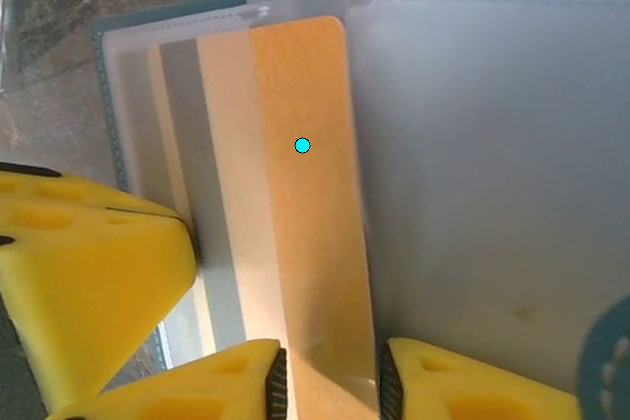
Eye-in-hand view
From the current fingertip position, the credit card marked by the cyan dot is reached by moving 0.2in left, 1.5in up and 0.5in forward.
